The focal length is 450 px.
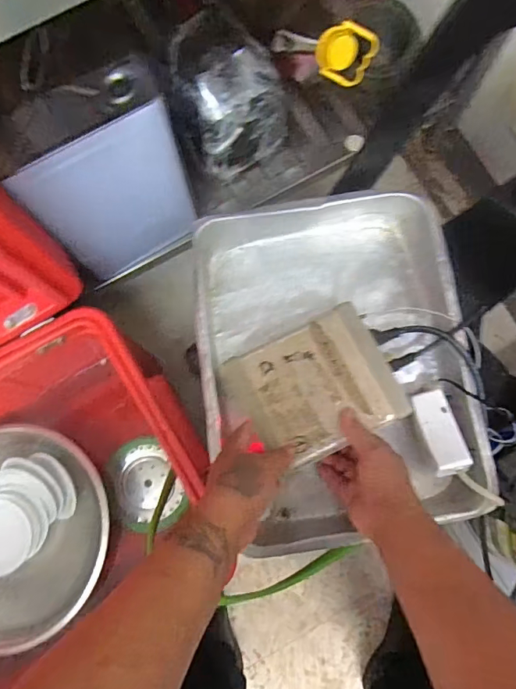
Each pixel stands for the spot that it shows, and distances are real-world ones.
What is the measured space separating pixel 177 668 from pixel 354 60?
0.852 metres

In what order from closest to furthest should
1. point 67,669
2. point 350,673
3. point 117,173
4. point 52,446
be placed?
point 67,669
point 117,173
point 52,446
point 350,673

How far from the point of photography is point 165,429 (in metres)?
0.662

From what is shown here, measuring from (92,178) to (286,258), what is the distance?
338mm

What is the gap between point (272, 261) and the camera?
2.101ft

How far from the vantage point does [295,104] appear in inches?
36.18

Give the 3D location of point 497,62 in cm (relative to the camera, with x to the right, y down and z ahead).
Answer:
(43.5, -51.0, 83.8)

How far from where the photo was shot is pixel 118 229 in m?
0.820

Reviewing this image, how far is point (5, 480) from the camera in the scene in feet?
2.806

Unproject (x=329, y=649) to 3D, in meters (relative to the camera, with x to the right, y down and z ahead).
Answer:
(0.149, 0.640, 0.945)

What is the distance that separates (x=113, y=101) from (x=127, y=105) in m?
0.018

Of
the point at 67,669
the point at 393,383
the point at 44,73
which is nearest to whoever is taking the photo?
the point at 67,669

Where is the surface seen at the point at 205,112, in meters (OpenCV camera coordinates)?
(-0.089, -0.395, 0.779)

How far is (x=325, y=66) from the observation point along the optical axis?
2.460ft

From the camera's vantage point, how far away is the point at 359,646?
944 millimetres

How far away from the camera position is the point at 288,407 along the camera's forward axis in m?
0.521

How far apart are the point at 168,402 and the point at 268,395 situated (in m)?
0.218

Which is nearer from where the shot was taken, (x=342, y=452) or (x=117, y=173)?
(x=342, y=452)

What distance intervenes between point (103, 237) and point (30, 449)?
0.430 m

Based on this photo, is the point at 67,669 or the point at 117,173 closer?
the point at 67,669

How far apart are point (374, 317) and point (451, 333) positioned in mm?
106

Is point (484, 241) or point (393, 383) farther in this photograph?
point (484, 241)

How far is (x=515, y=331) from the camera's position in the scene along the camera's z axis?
1021 millimetres
